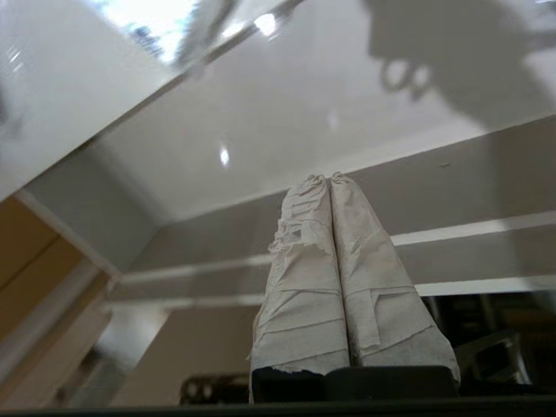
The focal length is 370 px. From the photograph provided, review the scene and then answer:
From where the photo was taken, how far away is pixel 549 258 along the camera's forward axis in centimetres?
29.4

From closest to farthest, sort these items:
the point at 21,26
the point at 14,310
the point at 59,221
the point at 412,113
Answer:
the point at 21,26 → the point at 412,113 → the point at 59,221 → the point at 14,310

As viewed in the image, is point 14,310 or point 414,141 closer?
point 414,141

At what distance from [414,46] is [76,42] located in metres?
0.313

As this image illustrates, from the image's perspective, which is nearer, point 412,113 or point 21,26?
point 21,26

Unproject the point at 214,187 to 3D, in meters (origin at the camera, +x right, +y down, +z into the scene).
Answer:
(-0.112, -0.038, 0.676)

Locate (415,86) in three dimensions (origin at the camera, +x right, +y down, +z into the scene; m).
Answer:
(0.154, -0.137, 0.410)

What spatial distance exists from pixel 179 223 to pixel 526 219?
0.636m

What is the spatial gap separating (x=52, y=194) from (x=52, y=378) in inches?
62.65

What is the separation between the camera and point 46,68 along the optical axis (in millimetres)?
326

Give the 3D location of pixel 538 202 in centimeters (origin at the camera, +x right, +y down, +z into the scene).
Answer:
(24.1, -0.6, 33.1)

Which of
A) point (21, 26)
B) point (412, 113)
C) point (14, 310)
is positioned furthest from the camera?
point (14, 310)

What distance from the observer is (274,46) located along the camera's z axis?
44.7 centimetres

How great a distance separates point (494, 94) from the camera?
38.1 centimetres

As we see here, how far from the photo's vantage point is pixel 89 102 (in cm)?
33.4

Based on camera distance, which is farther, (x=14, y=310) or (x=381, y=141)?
(x=14, y=310)

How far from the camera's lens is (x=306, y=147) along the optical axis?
1.748ft

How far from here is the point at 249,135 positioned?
0.561 metres

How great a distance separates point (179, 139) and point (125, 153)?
14.8 cm

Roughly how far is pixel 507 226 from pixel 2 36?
47.2 centimetres

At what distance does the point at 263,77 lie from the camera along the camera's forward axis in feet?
1.580

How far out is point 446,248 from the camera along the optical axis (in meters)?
0.368

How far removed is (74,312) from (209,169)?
61.00 inches
